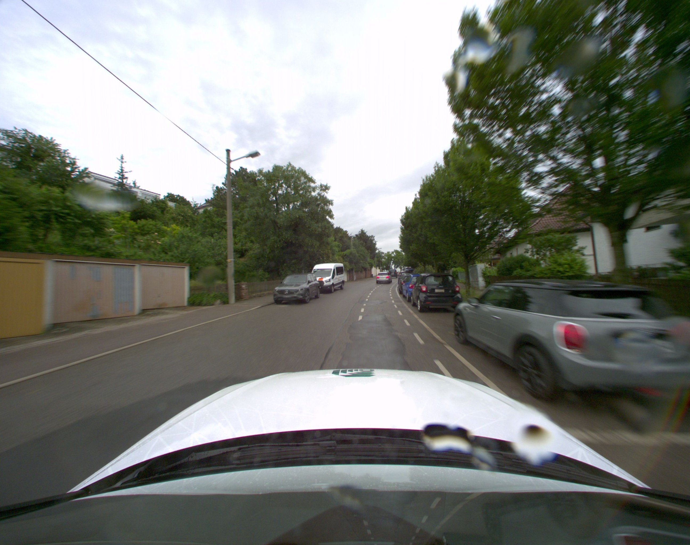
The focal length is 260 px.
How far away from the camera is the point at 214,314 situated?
34.9ft

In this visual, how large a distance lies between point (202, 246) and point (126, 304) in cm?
1238

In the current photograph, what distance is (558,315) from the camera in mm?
3074

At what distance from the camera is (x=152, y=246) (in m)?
23.6

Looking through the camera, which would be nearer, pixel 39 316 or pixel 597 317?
pixel 597 317

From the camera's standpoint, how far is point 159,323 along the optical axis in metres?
8.71

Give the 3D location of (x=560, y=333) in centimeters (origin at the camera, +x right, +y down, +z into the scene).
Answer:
(239, 70, 294)

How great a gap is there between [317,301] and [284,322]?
6.48 meters

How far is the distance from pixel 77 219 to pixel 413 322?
2337 centimetres

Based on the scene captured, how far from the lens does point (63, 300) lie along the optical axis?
29.5 ft

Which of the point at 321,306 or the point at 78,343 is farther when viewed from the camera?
the point at 321,306

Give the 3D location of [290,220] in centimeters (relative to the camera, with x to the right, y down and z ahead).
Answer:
(-541, -448, 2331)

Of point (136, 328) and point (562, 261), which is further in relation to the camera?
point (562, 261)

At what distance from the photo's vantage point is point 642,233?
12.1 metres

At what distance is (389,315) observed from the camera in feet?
30.9

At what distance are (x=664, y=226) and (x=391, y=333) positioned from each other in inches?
521

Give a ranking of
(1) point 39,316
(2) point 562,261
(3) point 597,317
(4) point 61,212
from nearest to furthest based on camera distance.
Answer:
(3) point 597,317 → (1) point 39,316 → (2) point 562,261 → (4) point 61,212

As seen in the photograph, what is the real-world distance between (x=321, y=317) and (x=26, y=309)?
847cm

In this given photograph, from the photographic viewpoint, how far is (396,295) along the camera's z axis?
57.7 feet

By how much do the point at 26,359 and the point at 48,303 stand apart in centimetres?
389

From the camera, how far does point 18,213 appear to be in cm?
1166

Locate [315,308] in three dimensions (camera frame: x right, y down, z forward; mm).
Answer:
(-1596, 1702, 11809)

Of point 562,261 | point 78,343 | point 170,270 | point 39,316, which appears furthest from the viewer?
point 170,270
